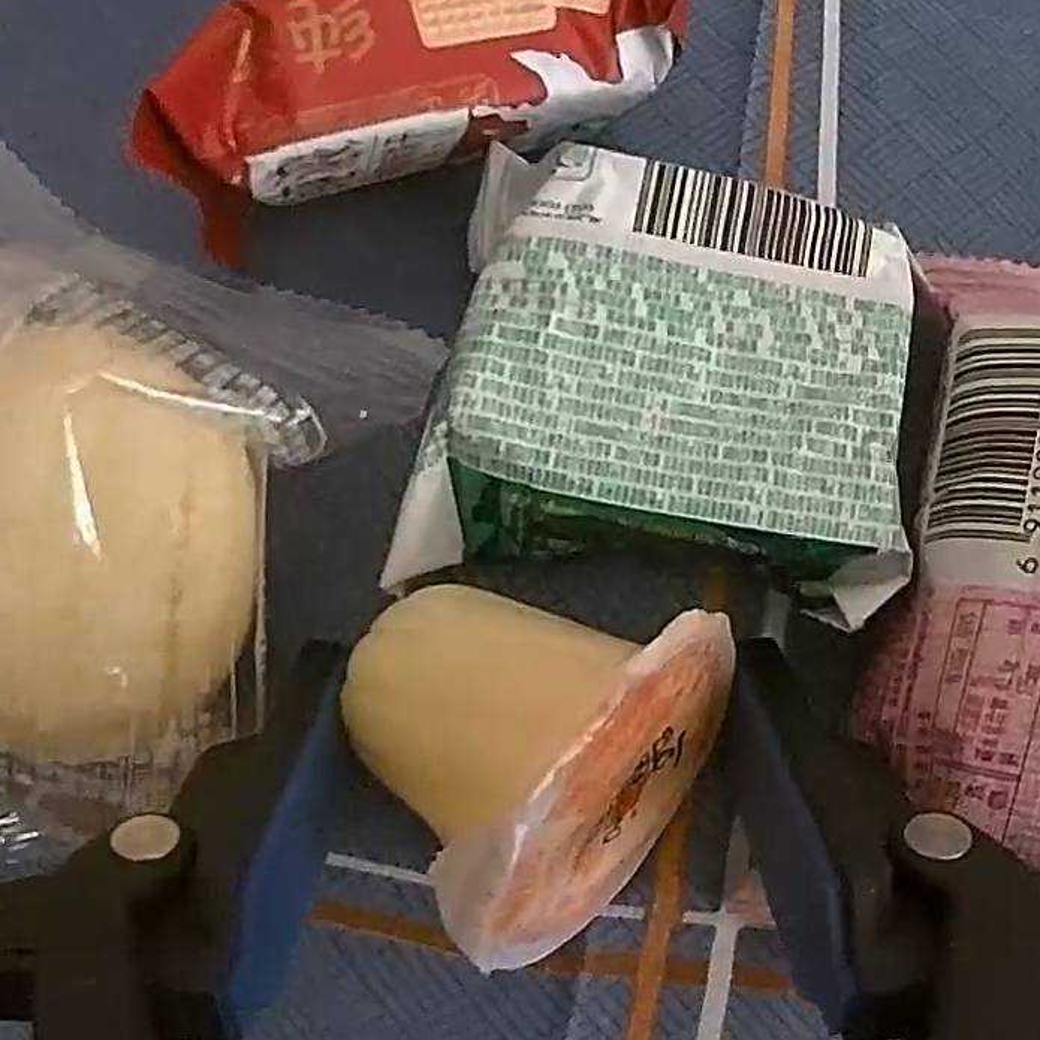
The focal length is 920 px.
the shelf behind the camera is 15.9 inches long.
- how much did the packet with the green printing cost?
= can't tell from the photo
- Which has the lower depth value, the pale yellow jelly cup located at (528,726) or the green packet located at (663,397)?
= pale yellow jelly cup
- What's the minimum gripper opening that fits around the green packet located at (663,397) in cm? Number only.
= 5.7
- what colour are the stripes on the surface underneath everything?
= orange and white
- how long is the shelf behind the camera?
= 15.9 inches
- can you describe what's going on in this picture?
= a gripper with two dark blue and black fingers is positioned around a small sealed cup lying on its side. several wrapped packets are spread around it, including ones with barcodes. they're all on a blue patterned surface with orange and white stripes.
